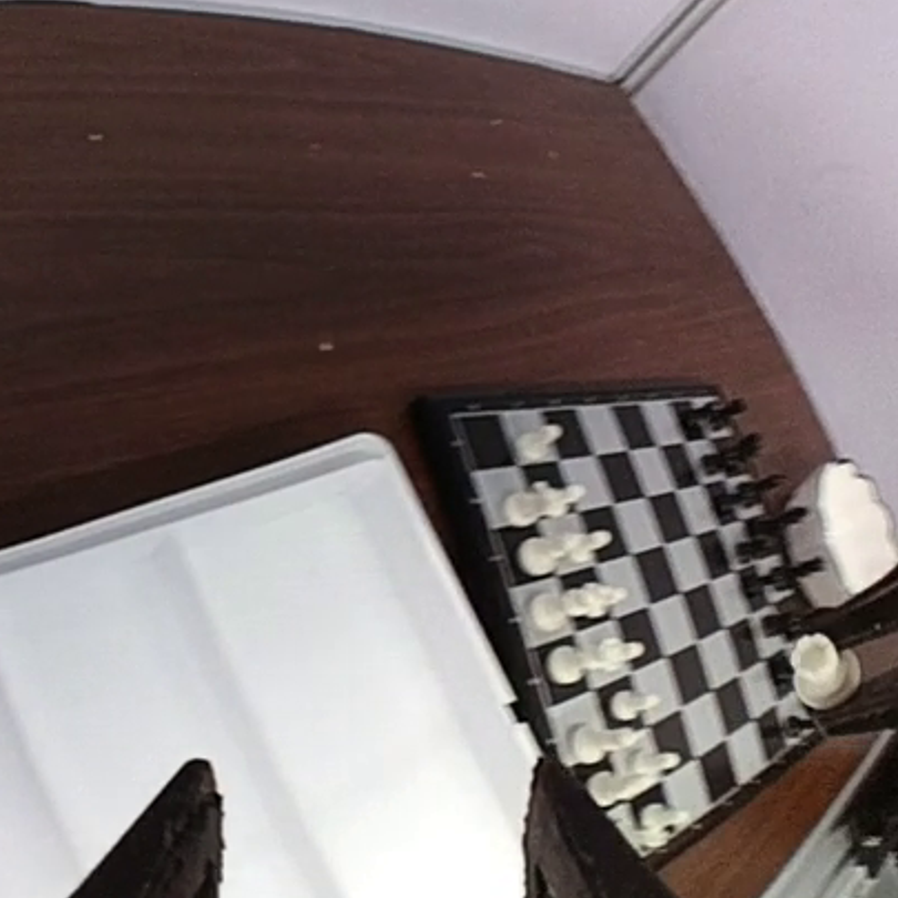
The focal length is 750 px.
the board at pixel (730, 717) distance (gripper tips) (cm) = 39.0
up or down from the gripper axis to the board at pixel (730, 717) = down
